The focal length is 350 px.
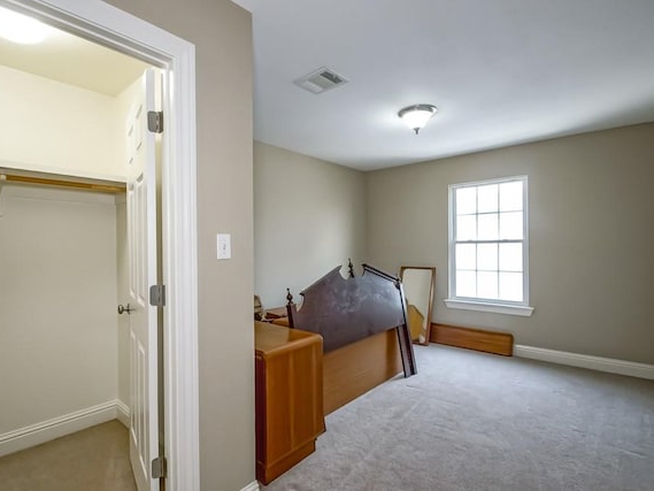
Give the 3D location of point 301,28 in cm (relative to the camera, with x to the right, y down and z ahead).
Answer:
(-14, -119, 189)

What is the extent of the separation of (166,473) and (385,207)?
439 cm

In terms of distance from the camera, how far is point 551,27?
6.36 feet

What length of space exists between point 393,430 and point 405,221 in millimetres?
3160

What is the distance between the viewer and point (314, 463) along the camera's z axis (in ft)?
6.74

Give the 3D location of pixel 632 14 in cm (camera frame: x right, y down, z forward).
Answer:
(159, -121, 185)

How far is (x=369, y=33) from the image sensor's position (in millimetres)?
1960

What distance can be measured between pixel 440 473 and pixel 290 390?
972mm

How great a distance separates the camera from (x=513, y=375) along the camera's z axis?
138 inches

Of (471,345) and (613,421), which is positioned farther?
(471,345)

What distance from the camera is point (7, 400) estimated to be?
2.12 metres

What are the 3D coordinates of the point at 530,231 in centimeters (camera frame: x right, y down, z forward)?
(233, -16, 404)

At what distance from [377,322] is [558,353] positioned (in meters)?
2.23

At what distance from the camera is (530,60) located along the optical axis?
7.48 ft

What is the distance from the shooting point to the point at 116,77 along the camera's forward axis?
231cm

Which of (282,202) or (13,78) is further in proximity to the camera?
(282,202)

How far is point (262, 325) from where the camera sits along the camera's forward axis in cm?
248

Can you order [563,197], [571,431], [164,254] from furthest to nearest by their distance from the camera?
1. [563,197]
2. [571,431]
3. [164,254]

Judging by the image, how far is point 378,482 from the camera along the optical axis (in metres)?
1.90

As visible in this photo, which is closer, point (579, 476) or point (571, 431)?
point (579, 476)

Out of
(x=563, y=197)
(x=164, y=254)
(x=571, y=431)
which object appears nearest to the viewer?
(x=164, y=254)

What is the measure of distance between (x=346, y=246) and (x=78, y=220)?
3.40m

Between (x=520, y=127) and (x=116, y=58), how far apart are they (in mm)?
3509
